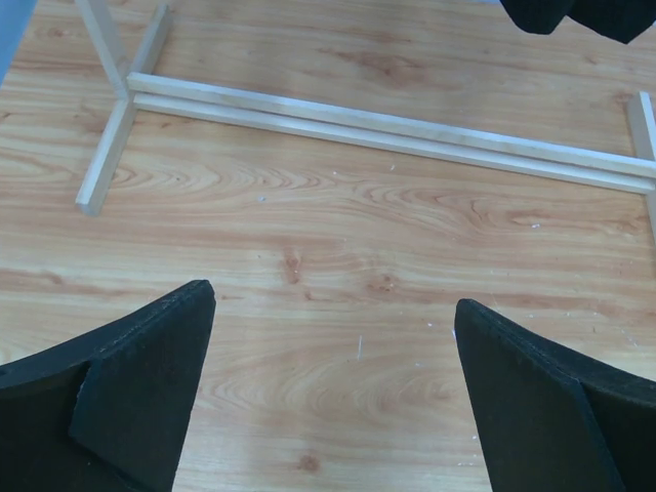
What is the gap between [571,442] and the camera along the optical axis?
75mm

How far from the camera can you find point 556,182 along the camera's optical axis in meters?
0.498

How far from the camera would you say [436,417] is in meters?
0.377

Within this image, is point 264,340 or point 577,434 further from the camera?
point 264,340

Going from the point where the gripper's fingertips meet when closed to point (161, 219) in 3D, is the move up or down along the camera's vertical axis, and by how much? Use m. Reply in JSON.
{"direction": "up", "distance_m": 0.045}

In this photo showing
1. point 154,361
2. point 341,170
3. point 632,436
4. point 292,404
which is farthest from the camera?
point 341,170

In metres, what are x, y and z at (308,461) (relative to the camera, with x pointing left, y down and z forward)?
(0.016, 0.173, 0.352)

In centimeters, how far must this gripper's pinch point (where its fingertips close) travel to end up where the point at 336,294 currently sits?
26.6

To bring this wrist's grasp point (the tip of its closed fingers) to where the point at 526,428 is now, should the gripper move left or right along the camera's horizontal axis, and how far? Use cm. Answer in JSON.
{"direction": "right", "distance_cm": 4.2}

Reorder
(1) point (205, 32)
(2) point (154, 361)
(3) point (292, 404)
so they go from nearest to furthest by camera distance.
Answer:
1. (2) point (154, 361)
2. (3) point (292, 404)
3. (1) point (205, 32)

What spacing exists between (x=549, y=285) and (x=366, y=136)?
0.799 ft

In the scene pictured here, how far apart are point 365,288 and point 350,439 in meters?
0.133

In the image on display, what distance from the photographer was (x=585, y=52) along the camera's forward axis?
1.959 ft

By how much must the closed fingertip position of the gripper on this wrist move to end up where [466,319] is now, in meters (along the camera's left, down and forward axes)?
(-0.043, 0.003, -0.013)

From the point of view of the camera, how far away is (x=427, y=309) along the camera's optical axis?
41.8 centimetres

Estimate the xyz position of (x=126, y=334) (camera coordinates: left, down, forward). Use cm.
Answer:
(4.7, 2.1, 10.2)

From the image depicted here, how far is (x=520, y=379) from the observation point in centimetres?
9.6

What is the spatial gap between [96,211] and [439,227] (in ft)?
1.101

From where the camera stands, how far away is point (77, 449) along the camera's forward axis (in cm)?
7.6

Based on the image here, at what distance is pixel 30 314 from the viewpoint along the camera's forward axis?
374 mm

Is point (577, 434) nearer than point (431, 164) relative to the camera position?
Yes

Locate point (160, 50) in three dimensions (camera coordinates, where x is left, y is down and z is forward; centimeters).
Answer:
(19.5, -22.7, 51.4)

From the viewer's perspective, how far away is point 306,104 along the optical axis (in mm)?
457

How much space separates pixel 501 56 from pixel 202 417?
55.1cm

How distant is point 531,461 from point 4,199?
19.06 inches

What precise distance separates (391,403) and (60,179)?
37.6 cm

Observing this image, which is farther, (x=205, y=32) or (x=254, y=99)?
(x=205, y=32)
